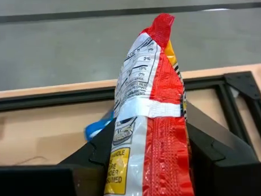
the snack bag near (150, 119) depth (from camera): 7.2 centimeters
pixel (243, 108) to the snack bag near (150, 119) dist: 35.0 centimeters
depth to pixel (196, 83): 35.8 centimeters
pixel (19, 8) depth estimate: 153.6 centimeters
